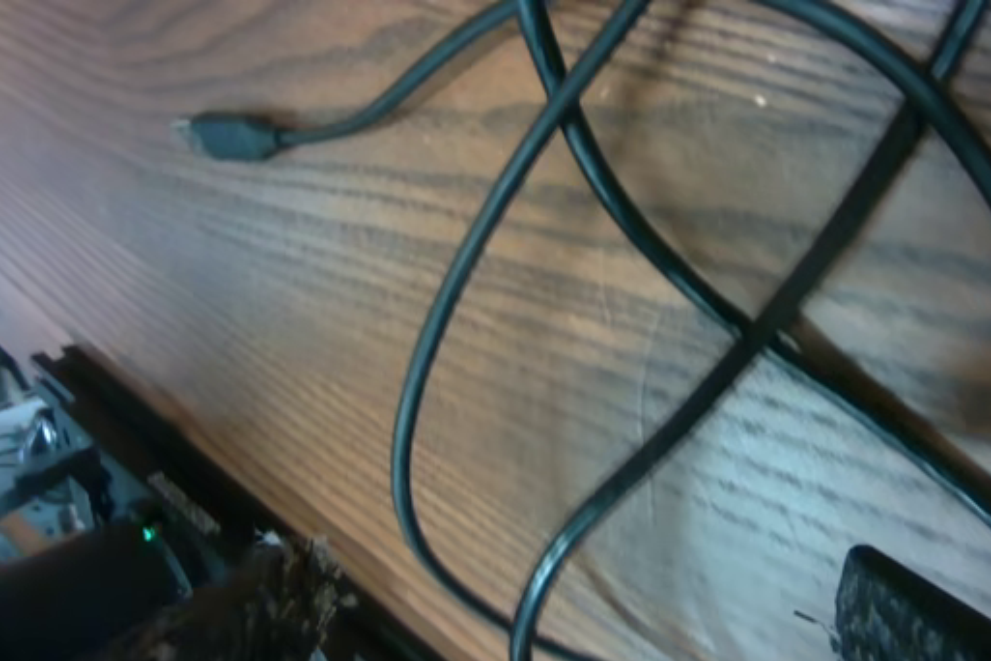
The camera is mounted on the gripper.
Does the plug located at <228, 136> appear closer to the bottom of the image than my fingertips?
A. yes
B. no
B

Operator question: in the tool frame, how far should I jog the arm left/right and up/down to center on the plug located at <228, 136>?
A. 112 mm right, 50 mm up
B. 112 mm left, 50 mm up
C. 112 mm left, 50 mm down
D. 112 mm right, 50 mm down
B

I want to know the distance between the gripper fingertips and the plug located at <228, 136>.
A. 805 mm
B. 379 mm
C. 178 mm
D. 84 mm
C

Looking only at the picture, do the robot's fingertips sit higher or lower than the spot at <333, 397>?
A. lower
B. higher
A

